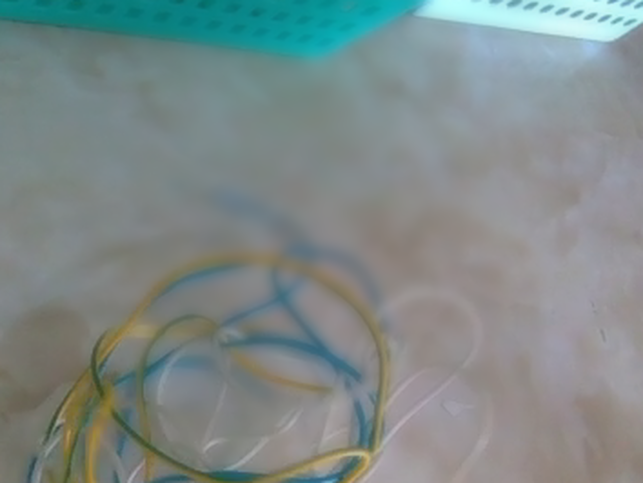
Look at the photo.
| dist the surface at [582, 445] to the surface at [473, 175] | 131 millimetres. |
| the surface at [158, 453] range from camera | 192 millimetres. |
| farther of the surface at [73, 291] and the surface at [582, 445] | The surface at [582, 445]. |
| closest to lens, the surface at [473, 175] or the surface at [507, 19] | The surface at [473, 175]. |
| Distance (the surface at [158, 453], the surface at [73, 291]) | 57 millimetres. |
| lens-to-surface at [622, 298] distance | 379 millimetres. |
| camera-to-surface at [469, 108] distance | 376 millimetres. |
